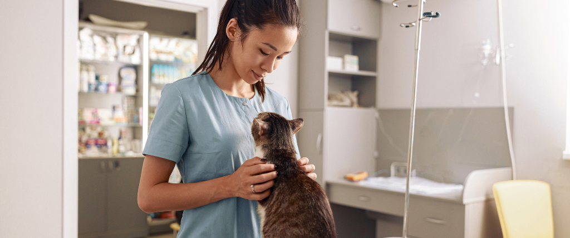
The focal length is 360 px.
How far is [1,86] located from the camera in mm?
2174

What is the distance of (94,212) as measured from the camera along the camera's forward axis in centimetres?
342

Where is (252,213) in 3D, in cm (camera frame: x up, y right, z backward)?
(-23, -8, -88)

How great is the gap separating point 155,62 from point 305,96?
1.80 m

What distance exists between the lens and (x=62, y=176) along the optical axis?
234 cm

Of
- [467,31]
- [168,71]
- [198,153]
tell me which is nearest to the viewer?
[198,153]

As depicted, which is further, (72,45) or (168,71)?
(168,71)

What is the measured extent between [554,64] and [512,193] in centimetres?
89

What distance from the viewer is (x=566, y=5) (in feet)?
7.32

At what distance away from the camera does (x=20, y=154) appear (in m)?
2.23

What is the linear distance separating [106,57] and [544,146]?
3.82 meters

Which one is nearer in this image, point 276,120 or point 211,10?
point 276,120

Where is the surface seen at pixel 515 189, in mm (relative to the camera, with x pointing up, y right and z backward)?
(-415, 1350, -2105)

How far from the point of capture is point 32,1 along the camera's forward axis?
2.24 metres

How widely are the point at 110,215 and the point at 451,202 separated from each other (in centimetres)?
306

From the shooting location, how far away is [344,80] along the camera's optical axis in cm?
347

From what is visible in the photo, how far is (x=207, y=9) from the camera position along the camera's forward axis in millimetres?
2844

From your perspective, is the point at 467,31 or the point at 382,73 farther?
the point at 382,73

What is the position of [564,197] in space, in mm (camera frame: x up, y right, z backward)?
(-484, 1738, -2230)

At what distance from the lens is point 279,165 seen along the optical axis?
855mm

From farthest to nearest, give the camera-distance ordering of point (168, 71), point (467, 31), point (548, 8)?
1. point (168, 71)
2. point (467, 31)
3. point (548, 8)

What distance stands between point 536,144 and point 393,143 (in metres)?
1.15

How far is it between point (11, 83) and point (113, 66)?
161 centimetres
